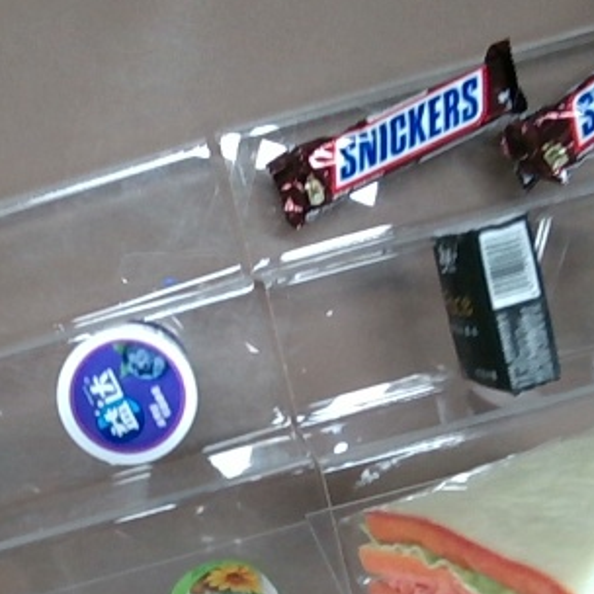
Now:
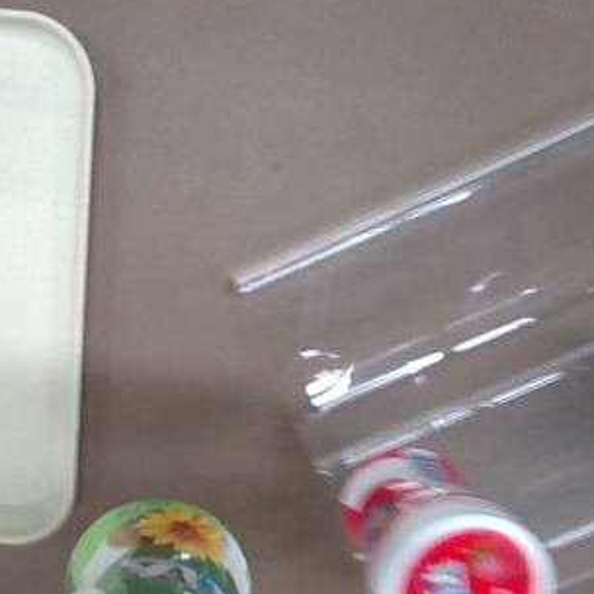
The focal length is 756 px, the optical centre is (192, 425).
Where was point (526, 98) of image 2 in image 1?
[93, 142]
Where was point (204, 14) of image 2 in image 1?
out of view
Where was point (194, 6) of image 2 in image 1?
out of view
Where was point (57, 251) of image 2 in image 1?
out of view
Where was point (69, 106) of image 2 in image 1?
out of view
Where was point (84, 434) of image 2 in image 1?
out of view
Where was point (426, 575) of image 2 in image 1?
out of view
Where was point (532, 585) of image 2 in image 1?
out of view
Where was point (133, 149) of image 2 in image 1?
out of view
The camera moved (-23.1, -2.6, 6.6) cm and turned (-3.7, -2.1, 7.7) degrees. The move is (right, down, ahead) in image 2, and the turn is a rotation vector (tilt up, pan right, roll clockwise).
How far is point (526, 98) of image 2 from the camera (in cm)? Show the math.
In image 1: (93, 142)
Lens distortion: small
Corrected for the turn = (93, 142) rotated by (3.7, 2.1, -7.7) degrees = (78, 101)
Disparity in x = 78 - 526 = -448 px
Pixels from centre = 78 - 192 = -114 px
Depth = (focal length * move right - pixels from centre * move ahead) / disparity = (756 * (-23.1) - (-114) * 6.6) / (-448) = (-17463.6 - (-752.4)) / (-448) = -16711.2 / (-448) = 37.3 cm
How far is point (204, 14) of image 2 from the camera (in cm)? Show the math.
In image 1: out of view, so can't triangulate
Depth by eye: about 36.2 cm
